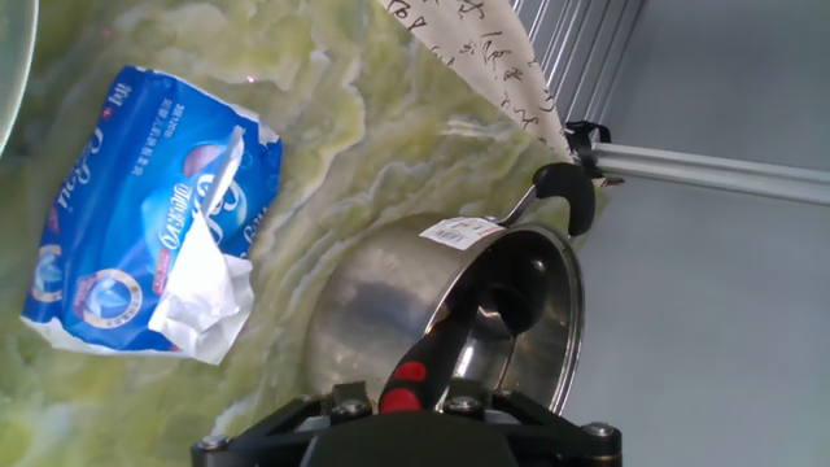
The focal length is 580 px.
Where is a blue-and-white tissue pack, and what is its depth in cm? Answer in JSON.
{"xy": [143, 291], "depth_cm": 30.7}
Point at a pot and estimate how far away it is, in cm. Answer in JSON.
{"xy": [428, 253], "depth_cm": 39.4}
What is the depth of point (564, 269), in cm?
49.4
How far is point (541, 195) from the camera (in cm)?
43.8
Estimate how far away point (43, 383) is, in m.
0.317
